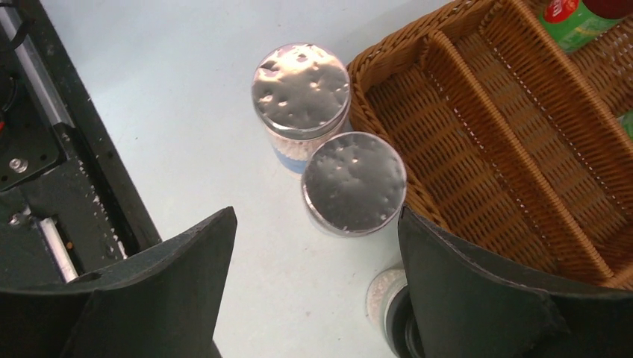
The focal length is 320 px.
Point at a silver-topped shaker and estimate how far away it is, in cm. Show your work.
Location: (354, 174)
Opposite edges: (301, 184), (406, 184)
Apparent size = 406 - 301 = 105 px
True size ≈ 5.7 cm
Distance = focal length · true size / apparent size = 320 · 5.7 / 105 = 17.4 cm
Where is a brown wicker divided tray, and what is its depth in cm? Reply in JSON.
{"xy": [491, 113], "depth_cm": 27.7}
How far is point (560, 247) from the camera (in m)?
0.29
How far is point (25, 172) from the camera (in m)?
0.32
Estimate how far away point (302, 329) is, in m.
0.30
